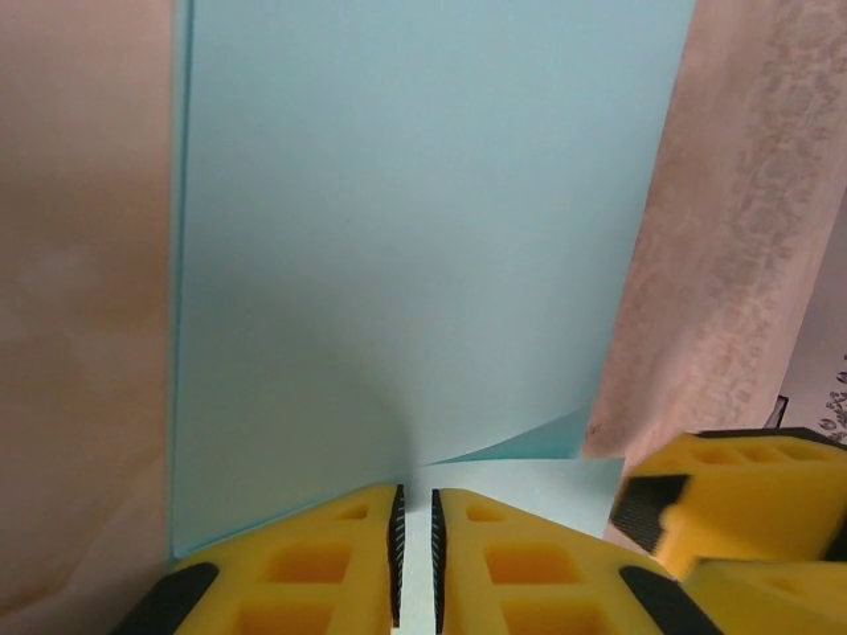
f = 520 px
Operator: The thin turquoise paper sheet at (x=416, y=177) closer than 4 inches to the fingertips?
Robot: Yes.
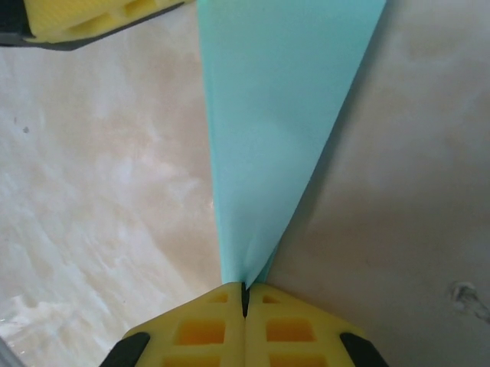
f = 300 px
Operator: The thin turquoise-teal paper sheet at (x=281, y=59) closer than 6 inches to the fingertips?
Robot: Yes.
